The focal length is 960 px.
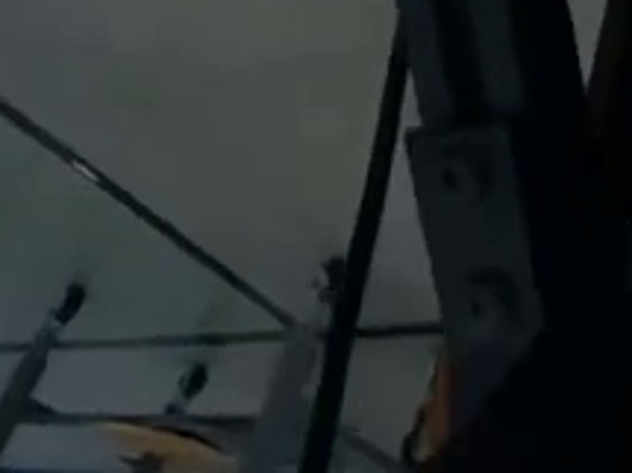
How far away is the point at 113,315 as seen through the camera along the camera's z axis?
2.97 m

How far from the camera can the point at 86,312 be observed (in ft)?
9.83

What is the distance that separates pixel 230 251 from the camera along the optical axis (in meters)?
2.49

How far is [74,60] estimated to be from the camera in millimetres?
1955

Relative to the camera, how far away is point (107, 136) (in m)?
2.16

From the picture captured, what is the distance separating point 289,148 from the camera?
79.39 inches

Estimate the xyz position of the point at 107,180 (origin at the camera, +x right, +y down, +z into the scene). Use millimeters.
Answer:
(-455, -132, 2325)

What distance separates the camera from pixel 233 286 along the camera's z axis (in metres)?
2.61

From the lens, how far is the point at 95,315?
9.856 ft

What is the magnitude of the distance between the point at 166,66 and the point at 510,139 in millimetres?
1809

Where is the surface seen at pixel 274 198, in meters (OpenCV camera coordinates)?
(-0.081, -0.087, 2.201)

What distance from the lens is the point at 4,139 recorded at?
225.7cm

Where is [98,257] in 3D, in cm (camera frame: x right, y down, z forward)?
(-53.8, 4.7, 265.7)

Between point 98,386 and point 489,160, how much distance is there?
11.363 feet
